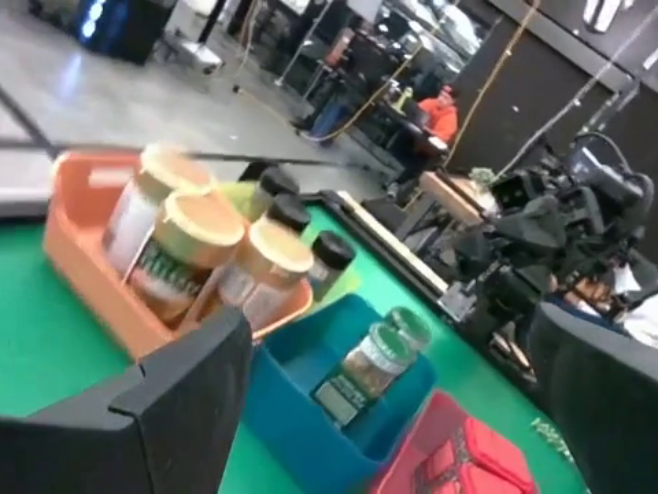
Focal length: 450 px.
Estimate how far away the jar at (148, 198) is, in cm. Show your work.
Actual size: about 9.7 cm
Edge pixels: (103, 242), (188, 159)
Apparent size = sqrt((188 - 103)^2 + (242 - 159)^2) = 119 px
Distance from the camera = focal length * actual size / apparent size = 450 * 9.7 / 119 = 36.7 cm
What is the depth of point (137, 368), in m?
0.072
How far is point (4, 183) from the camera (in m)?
1.627
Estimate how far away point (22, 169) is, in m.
1.745
